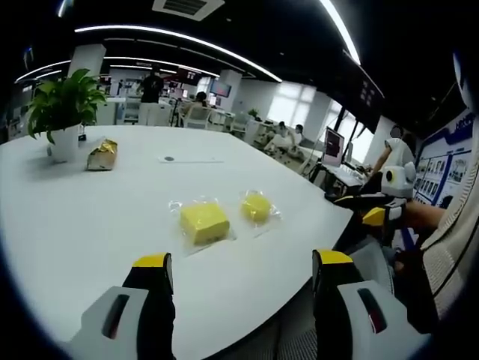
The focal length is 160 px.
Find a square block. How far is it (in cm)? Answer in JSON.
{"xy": [203, 223], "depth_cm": 29.3}
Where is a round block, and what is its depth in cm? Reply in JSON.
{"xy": [257, 207], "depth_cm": 41.4}
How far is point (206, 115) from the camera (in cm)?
287.2
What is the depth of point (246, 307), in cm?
19.5
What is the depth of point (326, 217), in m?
0.544
